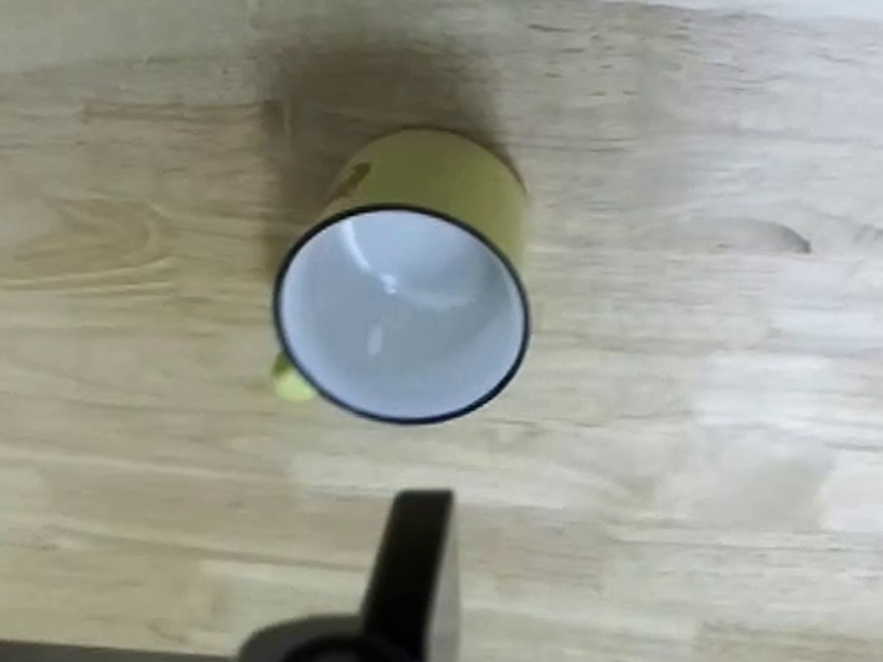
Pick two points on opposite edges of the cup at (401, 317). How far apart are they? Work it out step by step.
Real size ≈ 11.4 cm
Edge pixels: (401, 131), (401, 422)
Size in the image = 422 − 131 = 291 px
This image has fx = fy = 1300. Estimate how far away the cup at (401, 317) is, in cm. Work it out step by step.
Depth = focal length × real size / size in the image = 1300 × 11.4 / 291 = 50.9 cm
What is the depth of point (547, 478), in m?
0.634
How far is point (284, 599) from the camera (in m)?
0.688
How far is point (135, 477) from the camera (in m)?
0.643
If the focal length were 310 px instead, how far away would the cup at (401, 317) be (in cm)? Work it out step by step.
Depth = focal length × real size / size in the image = 310 × 11.4 / 291 = 12.1 cm
